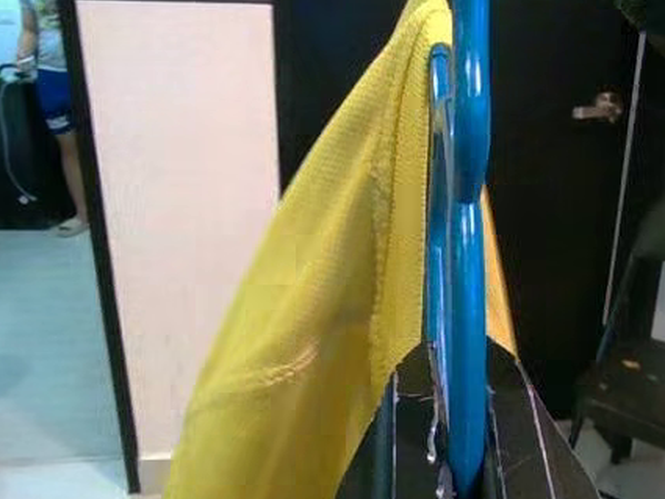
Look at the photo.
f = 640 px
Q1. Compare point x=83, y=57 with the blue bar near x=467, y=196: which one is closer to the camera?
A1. blue bar near x=467, y=196

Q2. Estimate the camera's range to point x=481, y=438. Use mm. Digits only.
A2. 73

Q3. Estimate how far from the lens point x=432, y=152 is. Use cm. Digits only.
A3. 11.4

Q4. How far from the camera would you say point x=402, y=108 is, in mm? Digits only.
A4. 140

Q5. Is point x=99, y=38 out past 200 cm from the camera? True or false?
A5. False.

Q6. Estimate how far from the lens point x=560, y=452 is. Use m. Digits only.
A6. 0.073

